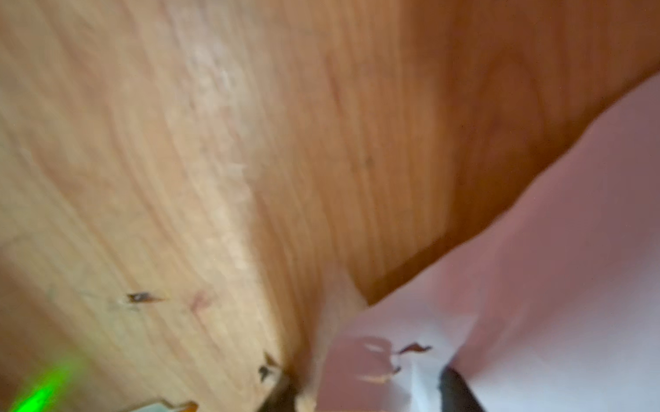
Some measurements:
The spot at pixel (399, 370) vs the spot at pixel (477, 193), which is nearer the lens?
The spot at pixel (477, 193)

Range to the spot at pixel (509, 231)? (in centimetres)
6.3 centimeters

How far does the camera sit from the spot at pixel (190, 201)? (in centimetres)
6.6 centimeters

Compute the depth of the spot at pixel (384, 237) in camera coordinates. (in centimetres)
6.7 centimeters

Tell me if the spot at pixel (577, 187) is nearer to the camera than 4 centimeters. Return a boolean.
False

